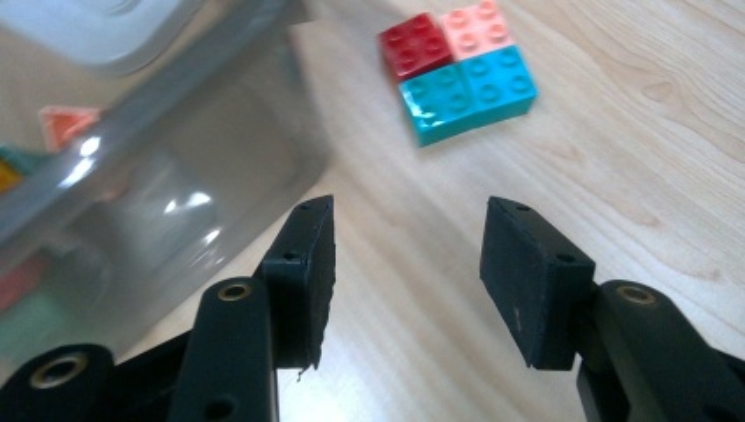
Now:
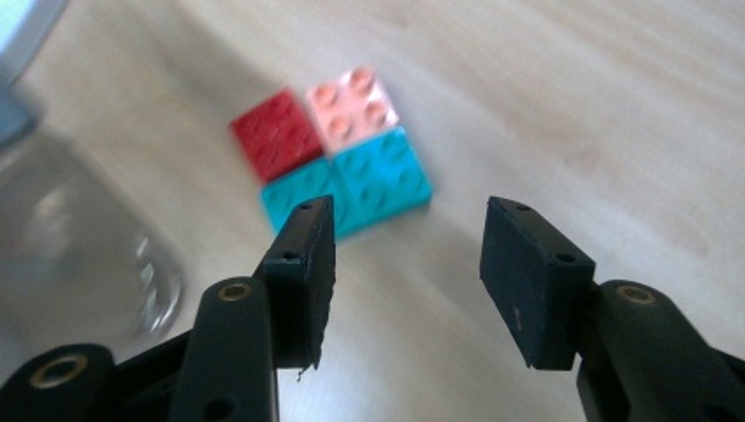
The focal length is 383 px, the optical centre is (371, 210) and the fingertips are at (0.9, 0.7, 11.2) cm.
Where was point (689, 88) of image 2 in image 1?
out of view
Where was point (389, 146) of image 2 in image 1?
[505, 57]
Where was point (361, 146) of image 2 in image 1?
[482, 56]
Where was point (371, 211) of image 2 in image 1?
[488, 104]
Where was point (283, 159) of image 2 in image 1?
[419, 62]
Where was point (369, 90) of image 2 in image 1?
[493, 16]
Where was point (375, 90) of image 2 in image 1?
[497, 17]
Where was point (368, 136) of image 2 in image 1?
[488, 49]
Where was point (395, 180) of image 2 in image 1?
[507, 83]
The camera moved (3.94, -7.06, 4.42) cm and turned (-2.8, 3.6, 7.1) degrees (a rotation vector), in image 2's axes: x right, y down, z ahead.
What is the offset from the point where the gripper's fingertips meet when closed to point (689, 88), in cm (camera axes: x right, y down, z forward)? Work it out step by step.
Match in image 1: out of view, so can't triangulate
Depth by eye ≈ 16.7 cm
Right of the camera ≈ 14.0 cm
Down from the camera ≈ -5.4 cm
From the fingertips = (right, down, depth) − fingertips = (14.0, -5.4, 16.7) − (0.9, 0.7, 11.2) = (13.1, -6.1, 5.5) cm
Is that point where the fingertips would close? no
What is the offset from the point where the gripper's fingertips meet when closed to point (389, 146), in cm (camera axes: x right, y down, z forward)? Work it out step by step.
Match in image 1: (505, 57)
Lens distortion: small
With the camera's turn undone = (505, 57) rotated by (2.8, -3.6, -7.1) degrees = (460, 24)
Parallax in y = 24 − 146 = -122 px
Pixels from centre = 24 − 210 = -186 px
Depth = (focal length × move down − pixels from centre × move ahead) / parallax = (383 × (-7.06) − (-186) × 4.42) / (-122) = (-2703.98 − (-822.12)) / (-122) = -1881.86 / (-122) = 15.4 cm
Right of the camera = (x − centre x) × depth / focal length = (389 − 371) × 15.4 / 383 = 0.7 cm
Down from the camera = (y − centre y) × depth / focal length = (146 − 210) × 15.4 / 383 = -2.6 cm
From the fingertips = (right, down, depth) − fingertips = (0.7, -2.6, 15.4) − (0.9, 0.7, 11.2) = (-0.2, -3.3, 4.2) cm
Is that point where the fingertips would close? no
